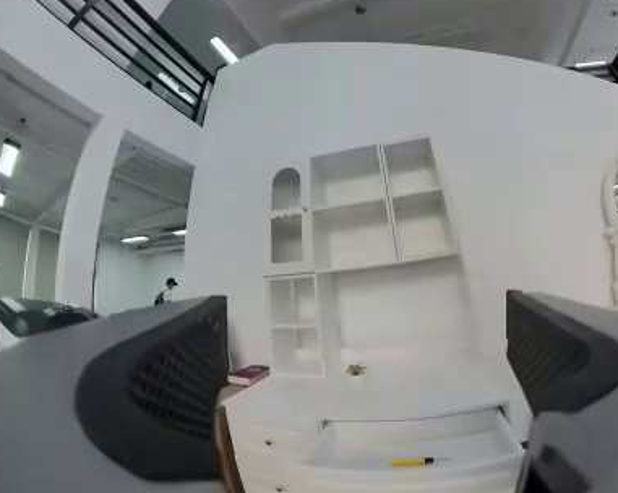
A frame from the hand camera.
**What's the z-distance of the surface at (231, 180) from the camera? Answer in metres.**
~2.03 meters.

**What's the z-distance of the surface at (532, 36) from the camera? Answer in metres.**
~2.81 meters.

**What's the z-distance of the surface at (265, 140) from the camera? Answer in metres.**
~1.93 meters.

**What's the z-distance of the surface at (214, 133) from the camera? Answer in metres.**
~2.27 meters.

